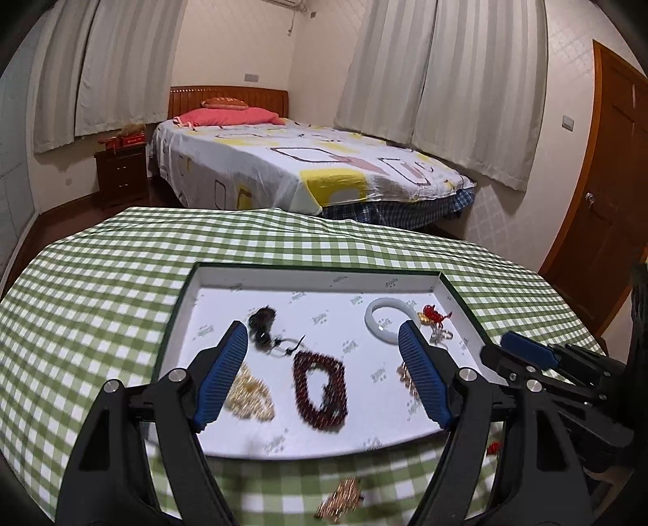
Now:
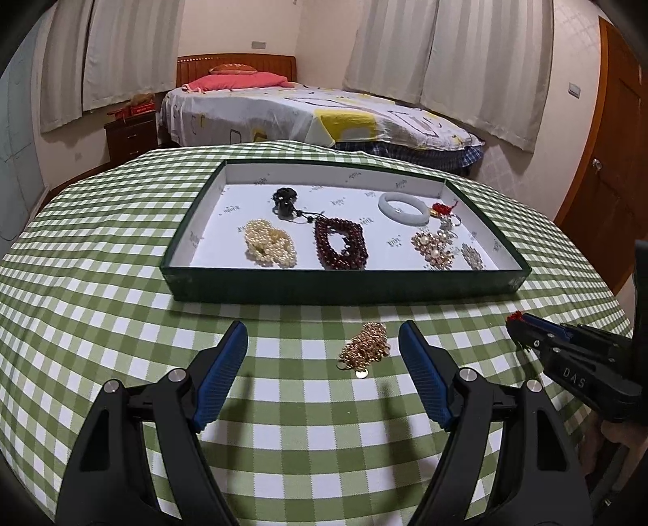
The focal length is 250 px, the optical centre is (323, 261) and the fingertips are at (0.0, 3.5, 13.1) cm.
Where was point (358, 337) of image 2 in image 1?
[334, 495]
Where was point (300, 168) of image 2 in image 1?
[279, 274]
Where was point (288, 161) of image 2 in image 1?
[267, 266]
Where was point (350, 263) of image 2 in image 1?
[328, 421]
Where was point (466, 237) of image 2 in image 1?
[457, 347]
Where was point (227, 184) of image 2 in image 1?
[201, 288]
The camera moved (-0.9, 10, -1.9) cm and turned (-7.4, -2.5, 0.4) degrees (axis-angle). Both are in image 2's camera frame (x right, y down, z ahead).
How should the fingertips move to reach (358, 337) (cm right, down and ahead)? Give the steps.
Match in image 1: (334, 495)
Lens distortion: too large to triangulate
Depth by eye ≈ 15.0 cm
Right of the camera ≈ 2.2 cm
Down from the camera ≈ 4.7 cm
From the fingertips = (right, down, depth) - fingertips = (2.2, 4.7, 15.0) - (0.0, 3.5, 13.1) = (2.2, 1.2, 1.9) cm
Between the fingers? no
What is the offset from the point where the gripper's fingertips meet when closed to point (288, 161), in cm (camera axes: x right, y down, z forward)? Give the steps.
Match in image 1: (267, 266)
Lens distortion: too large to triangulate
Depth by eye ≈ 30.5 cm
Right of the camera ≈ -4.5 cm
Down from the camera ≈ -13.0 cm
From the fingertips = (right, down, depth) - fingertips = (-4.5, -13.0, 30.5) - (0.0, 3.5, 13.1) = (-4.5, -16.5, 17.4) cm
Between the fingers? no
